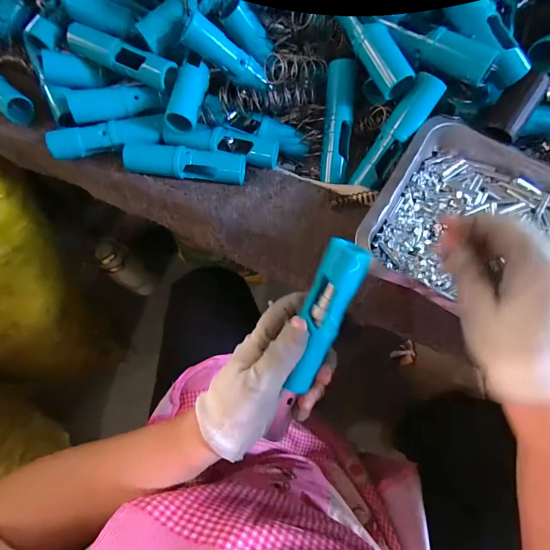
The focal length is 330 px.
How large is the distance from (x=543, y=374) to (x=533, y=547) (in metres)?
0.133

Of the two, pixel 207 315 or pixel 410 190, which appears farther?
pixel 207 315

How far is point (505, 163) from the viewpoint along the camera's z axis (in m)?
0.328

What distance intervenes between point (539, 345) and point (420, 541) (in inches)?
12.87

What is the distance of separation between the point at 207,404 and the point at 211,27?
0.337 m

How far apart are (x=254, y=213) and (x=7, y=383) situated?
0.658 metres

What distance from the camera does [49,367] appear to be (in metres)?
0.731

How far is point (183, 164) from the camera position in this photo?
334 millimetres

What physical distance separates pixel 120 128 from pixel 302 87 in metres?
0.197

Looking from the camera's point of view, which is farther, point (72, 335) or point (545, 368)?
point (72, 335)

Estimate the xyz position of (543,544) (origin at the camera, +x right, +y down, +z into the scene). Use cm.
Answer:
(17.1, 17.1, 21.2)

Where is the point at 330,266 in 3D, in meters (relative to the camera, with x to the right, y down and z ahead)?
(0.038, -0.006, 0.231)

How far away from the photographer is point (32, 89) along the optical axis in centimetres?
37.6

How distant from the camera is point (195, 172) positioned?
1.122ft

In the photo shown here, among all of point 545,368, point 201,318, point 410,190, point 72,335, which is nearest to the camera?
point 545,368

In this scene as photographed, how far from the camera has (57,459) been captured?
0.270m

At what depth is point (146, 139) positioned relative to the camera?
34.3 cm

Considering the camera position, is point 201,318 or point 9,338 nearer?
point 201,318

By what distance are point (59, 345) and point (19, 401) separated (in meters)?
0.125

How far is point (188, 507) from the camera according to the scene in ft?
0.761

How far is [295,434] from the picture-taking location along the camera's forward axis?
497mm

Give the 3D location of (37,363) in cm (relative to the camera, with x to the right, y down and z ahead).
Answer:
(-50.1, 18.7, 70.5)

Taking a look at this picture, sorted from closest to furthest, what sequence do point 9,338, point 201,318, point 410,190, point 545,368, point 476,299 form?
point 545,368 → point 476,299 → point 410,190 → point 201,318 → point 9,338
